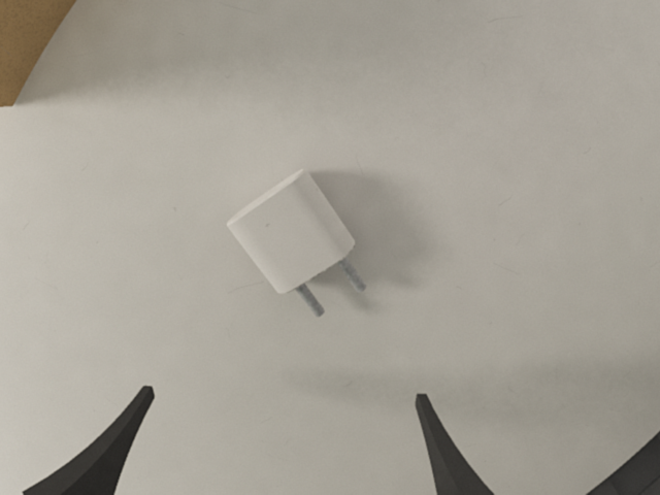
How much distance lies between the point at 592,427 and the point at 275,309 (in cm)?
21.7

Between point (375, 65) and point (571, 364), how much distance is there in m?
0.178

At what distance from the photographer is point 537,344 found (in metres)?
0.173

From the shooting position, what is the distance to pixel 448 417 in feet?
0.607

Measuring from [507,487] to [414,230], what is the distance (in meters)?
0.197

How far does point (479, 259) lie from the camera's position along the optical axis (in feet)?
0.515

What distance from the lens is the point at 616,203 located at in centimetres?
15.0

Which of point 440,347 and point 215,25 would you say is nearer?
point 215,25

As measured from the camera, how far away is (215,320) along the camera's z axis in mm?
163

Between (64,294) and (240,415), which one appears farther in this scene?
(240,415)

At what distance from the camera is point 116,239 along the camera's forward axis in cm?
15.0

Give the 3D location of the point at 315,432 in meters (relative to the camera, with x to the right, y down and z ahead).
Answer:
(-0.007, 0.094, 0.185)

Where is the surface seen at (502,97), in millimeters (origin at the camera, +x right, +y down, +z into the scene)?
(67, -58, 136)

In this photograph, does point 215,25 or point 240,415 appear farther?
point 240,415

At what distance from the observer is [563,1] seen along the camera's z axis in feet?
0.398

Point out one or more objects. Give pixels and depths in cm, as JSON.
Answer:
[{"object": "plug", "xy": [295, 237], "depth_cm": 13.3}]

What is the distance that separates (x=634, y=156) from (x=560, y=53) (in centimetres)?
6.2

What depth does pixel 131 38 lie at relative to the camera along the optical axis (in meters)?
0.124
